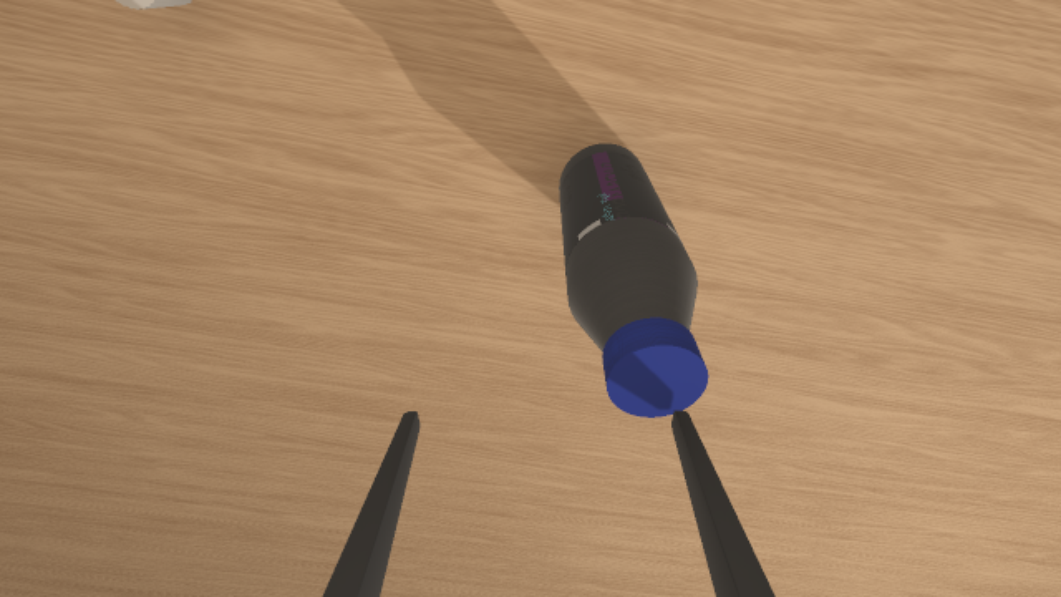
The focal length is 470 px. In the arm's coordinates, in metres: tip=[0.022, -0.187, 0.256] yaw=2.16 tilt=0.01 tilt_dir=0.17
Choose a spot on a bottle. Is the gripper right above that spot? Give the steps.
Bottle: at (630, 282)
Where the gripper would land: (543, 204)
Offset right in the image ~ 0.028 m
Offset up in the image ~ 0.028 m, ignoring height (the point only appears below the landing spot because of the viewpoint)
Image right, in the arm's axes = (cos(yaw), sin(yaw)) = (cos(2.16), sin(2.16)) = (-0.556, 0.831)
Image up, in the arm's axes = (-sin(yaw), cos(yaw)) = (-0.831, -0.556)
Move = offset right * image right + offset up * image up = 0.028 * (-0.556, 0.831) + 0.028 * (-0.831, -0.556) = (-0.039, 0.008) m
Goal = tip + move = (0.022, -0.187) + (-0.039, 0.008) = (-0.017, -0.179) m
Distance to move = sqrt((-0.039)**2 + 0.008**2) = 0.040 m
Lined up (within 0.02 m)? 0.040 >= 0.02, so no
